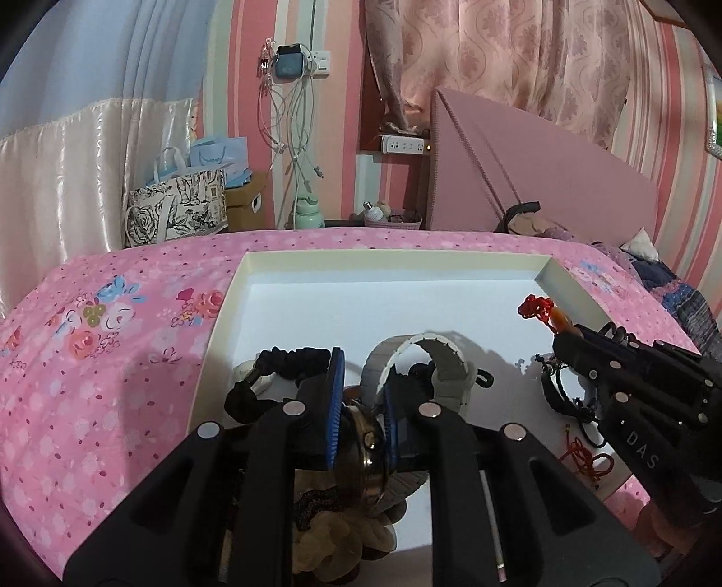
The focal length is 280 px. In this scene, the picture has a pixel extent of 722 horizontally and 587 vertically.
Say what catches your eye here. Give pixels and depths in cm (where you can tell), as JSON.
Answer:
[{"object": "pink headboard", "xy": [542, 181], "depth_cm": 88.2}, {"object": "black scrunchie", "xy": [289, 361], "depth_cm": 16.1}, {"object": "beige scrunchie", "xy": [343, 542]}, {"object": "shallow white tray", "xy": [388, 264], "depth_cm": 25.0}, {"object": "watch", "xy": [361, 436], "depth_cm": 8.0}]

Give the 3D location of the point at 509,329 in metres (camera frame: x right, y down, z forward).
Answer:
(0.131, 0.037, 0.217)

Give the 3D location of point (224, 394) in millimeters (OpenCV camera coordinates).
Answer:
(-83, 65, 147)

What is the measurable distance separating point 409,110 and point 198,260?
0.884 metres

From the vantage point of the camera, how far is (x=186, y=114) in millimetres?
656

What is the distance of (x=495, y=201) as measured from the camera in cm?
88.7

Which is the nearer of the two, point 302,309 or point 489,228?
point 302,309

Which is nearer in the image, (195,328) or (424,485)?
(424,485)

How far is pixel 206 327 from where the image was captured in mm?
196

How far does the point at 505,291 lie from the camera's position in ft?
0.859

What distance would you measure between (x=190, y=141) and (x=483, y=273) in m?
0.969

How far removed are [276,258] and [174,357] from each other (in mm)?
120

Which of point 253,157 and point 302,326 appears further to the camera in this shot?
point 253,157

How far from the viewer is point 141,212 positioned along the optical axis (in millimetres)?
439

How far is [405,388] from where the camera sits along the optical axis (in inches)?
3.58

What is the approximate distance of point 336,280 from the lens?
0.251m

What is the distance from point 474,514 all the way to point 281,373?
5.58 inches

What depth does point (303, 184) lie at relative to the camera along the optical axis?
894 millimetres
